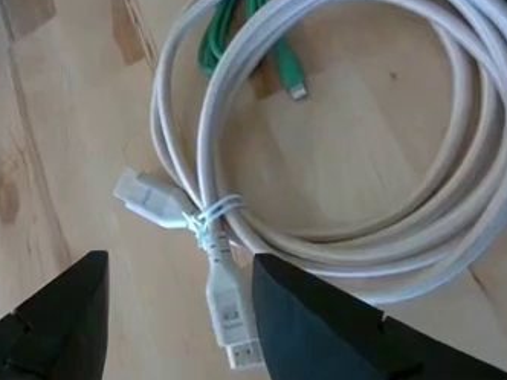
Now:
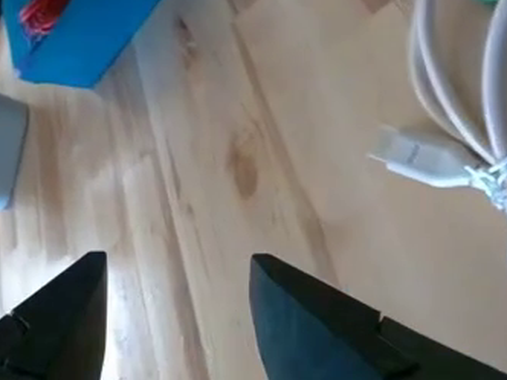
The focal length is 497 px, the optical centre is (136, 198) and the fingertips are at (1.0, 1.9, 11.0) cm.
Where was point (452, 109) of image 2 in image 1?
[178, 161]
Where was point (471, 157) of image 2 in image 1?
[189, 204]
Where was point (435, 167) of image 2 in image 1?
[163, 209]
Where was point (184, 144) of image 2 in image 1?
out of view
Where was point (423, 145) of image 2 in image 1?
[155, 190]
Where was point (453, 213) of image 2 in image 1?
[171, 251]
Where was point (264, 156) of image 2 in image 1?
[26, 185]
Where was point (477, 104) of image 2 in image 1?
[194, 159]
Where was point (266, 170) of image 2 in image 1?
[27, 199]
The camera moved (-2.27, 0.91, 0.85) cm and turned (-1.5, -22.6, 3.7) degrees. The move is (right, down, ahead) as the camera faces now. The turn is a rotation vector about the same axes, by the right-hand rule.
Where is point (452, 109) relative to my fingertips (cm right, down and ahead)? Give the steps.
In image 1: (178, 161)
Lens distortion: too large to triangulate
Depth ≈ 20.1 cm
Right of the camera ≈ 13.0 cm
Down from the camera ≈ -3.7 cm
Offset = (right, down, depth) - fingertips = (13.0, -3.7, 20.1) - (1.0, 1.9, 11.0) = (12.0, -5.6, 9.1) cm
Is that point where the fingertips would close? no
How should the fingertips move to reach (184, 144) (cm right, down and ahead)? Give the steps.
In image 1: out of view, so can't triangulate
Depth ≈ 34.9 cm
Right of the camera = (x - centre x) × depth / focal length = (184 - 136) × 34.9 / 497 = 3.4 cm
Down from the camera = (y - centre y) × depth / focal length = (144 - 198) × 34.9 / 497 = -3.8 cm
Offset = (right, down, depth) - fingertips = (3.4, -3.8, 34.9) - (1.0, 1.9, 11.0) = (2.4, -5.7, 23.9) cm
Is that point where the fingertips would close? no
